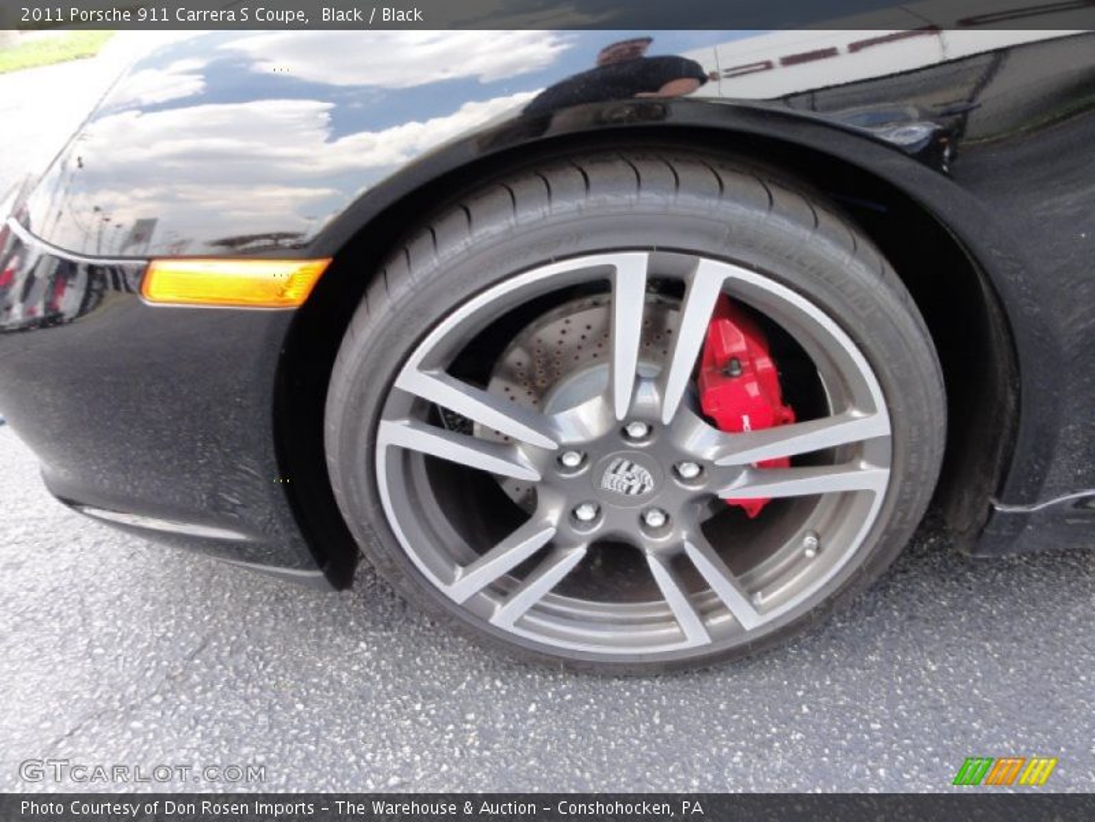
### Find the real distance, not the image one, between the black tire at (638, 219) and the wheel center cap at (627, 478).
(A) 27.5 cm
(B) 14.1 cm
(A)

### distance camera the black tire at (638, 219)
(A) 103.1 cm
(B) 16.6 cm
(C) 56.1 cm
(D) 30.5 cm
(A)

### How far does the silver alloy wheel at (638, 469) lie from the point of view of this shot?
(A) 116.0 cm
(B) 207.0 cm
(A)

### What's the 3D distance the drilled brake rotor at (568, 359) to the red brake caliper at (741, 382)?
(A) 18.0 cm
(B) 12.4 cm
(A)

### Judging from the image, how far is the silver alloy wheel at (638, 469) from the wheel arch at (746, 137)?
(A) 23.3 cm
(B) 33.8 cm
(B)

